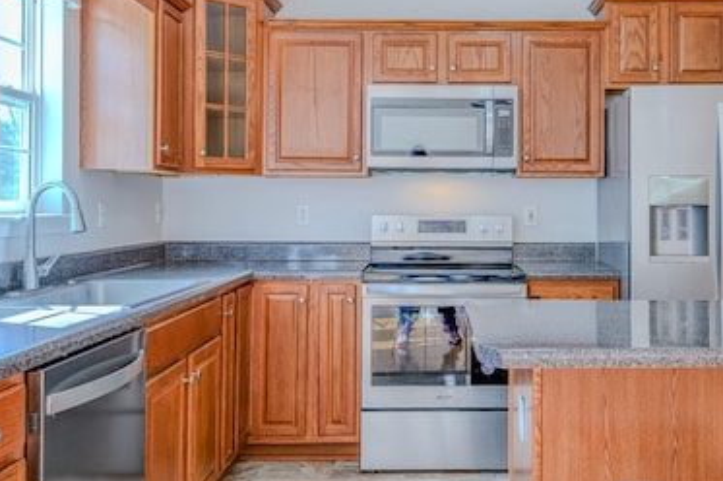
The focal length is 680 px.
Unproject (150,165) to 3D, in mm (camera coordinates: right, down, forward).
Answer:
(-880, -322, 2994)

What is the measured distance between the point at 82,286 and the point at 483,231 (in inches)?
74.2

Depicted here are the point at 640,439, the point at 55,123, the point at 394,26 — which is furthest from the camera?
the point at 394,26

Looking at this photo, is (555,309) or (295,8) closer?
(555,309)

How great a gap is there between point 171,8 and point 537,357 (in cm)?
253

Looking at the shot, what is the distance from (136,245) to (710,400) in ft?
9.06

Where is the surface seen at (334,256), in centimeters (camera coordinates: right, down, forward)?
(-14, 9, 375)

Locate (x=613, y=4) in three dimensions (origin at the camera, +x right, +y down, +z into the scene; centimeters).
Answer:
(125, -117, 318)

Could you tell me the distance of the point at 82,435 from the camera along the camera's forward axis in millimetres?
1752

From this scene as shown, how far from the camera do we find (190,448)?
2527 millimetres

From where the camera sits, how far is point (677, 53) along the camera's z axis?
3.14 meters

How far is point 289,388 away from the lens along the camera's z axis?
3.25m

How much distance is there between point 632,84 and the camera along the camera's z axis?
10.5ft

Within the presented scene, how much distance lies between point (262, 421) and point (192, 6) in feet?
6.45

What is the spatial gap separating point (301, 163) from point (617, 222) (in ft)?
5.20

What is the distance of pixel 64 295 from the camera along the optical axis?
2522mm

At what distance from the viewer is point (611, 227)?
3254mm

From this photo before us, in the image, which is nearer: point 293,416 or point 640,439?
point 640,439

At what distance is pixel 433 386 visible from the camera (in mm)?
3092

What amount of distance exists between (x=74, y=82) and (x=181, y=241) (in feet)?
3.72

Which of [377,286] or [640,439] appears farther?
[377,286]

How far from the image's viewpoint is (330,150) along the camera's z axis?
3.41 m

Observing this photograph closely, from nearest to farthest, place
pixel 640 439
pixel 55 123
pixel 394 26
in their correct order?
pixel 640 439 < pixel 55 123 < pixel 394 26
